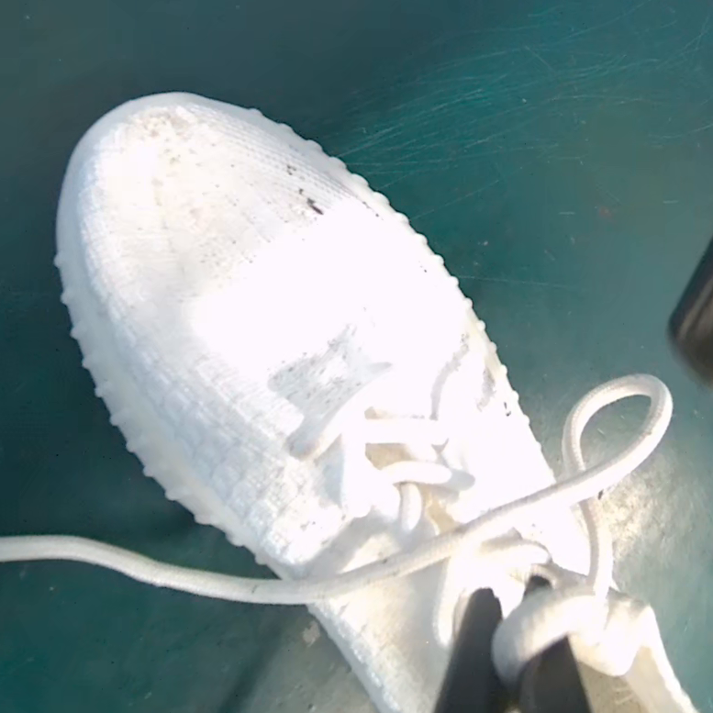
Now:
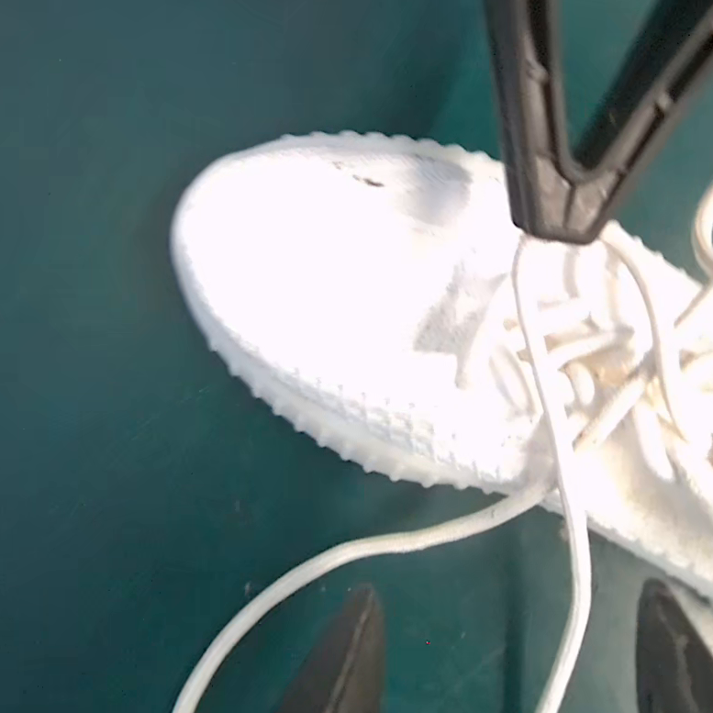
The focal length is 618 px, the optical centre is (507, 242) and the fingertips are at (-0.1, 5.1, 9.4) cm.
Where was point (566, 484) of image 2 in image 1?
[344, 599]
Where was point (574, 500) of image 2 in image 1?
[344, 618]
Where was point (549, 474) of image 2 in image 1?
[333, 581]
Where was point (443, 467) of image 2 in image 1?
[230, 515]
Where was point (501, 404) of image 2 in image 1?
[324, 487]
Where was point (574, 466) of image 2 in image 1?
[362, 585]
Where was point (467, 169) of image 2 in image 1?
[405, 244]
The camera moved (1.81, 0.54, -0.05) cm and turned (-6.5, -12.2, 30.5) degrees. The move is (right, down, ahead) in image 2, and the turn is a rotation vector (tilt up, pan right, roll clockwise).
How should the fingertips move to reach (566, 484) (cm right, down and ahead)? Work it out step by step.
In image 1: (344, 599)
Lens distortion: small, but non-square pixels can throw off triangulation
Depth by eye ≈ 14.7 cm
Right of the camera ≈ 1.4 cm
Down from the camera ≈ 5.4 cm
From the fingertips = (right, down, depth) - fingertips = (1.4, 5.4, 14.7) - (-0.1, 5.1, 9.4) = (1.5, 0.3, 5.3) cm
If I closed now, would that point be between the fingertips? no
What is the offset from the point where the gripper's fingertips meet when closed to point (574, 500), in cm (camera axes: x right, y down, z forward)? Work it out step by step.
In image 1: (344, 618)
Lens distortion: small, but non-square pixels can throw off triangulation
Depth by eye ≈ 14.8 cm
Right of the camera ≈ 1.6 cm
Down from the camera ≈ 5.7 cm
From the fingertips = (right, down, depth) - fingertips = (1.6, 5.7, 14.8) - (-0.1, 5.1, 9.4) = (1.7, 0.6, 5.4) cm
If I closed now, would that point be between the fingertips? no
